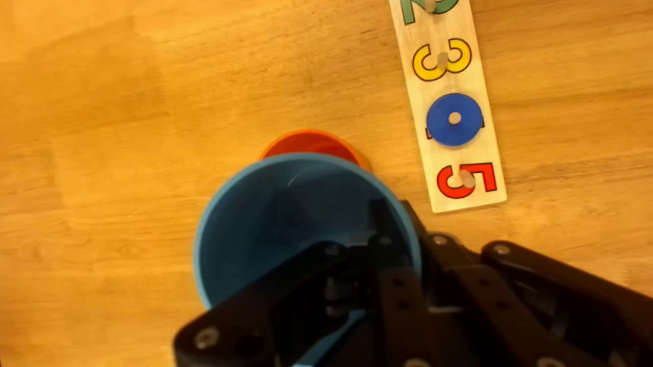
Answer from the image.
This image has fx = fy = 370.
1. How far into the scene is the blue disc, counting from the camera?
It's roughly 273 mm from the lens.
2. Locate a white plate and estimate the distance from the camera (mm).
I can't see the white plate here.
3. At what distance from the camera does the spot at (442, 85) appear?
About 278 mm.
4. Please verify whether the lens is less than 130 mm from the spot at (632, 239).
no
